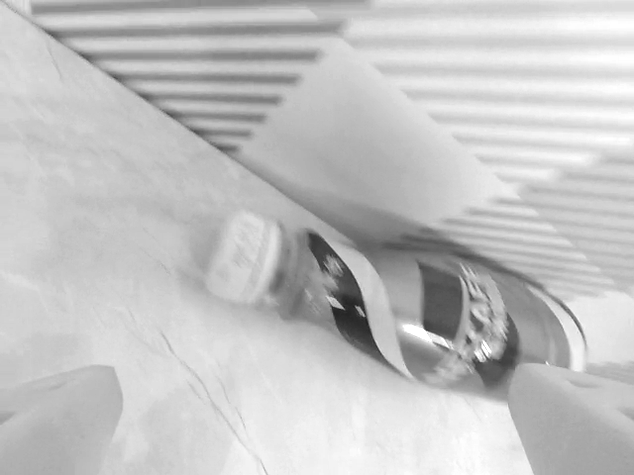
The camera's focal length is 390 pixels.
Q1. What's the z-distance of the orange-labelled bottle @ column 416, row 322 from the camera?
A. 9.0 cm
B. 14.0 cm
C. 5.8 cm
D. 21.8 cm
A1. B. 14.0 cm

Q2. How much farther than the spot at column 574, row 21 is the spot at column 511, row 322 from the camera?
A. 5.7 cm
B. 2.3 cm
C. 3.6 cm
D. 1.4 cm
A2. A. 5.7 cm

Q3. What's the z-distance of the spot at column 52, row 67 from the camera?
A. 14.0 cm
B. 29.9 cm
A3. A. 14.0 cm

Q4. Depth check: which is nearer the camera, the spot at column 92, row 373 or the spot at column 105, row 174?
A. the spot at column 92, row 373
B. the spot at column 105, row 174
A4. A. the spot at column 92, row 373

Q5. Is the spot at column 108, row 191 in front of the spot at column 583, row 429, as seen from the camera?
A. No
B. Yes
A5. A. No

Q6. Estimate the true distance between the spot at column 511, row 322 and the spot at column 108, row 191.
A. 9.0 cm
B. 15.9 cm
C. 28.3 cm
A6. B. 15.9 cm

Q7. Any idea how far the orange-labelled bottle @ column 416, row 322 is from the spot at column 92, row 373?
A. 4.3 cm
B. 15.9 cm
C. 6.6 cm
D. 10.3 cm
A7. D. 10.3 cm

